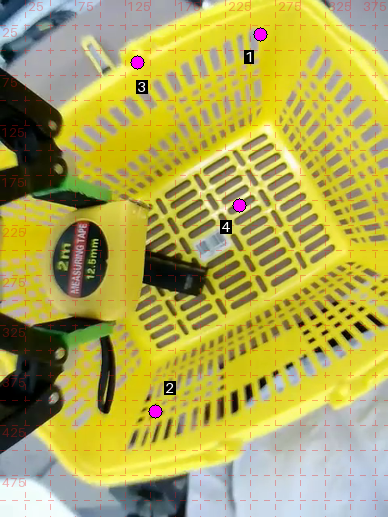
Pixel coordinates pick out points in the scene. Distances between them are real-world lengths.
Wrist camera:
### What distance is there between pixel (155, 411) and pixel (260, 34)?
32.8 centimetres

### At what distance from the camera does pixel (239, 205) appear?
33.3 centimetres

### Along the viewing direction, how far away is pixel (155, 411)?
24.2 centimetres

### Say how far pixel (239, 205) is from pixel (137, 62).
20.9 centimetres

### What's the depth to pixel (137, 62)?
15.6 centimetres

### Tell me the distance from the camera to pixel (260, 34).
17.2 centimetres

